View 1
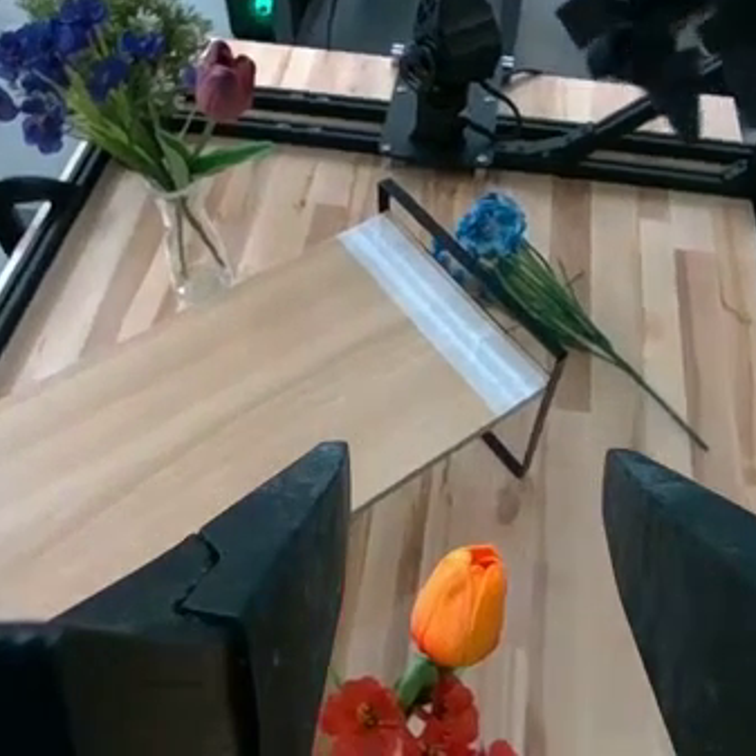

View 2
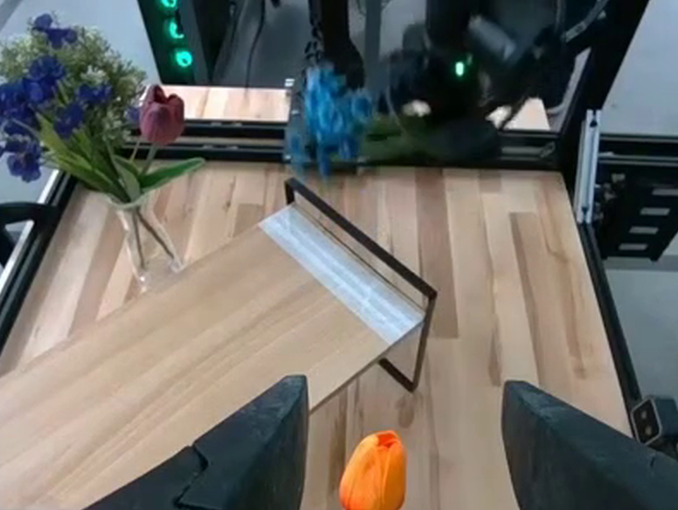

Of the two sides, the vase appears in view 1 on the left.
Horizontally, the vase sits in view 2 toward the left.
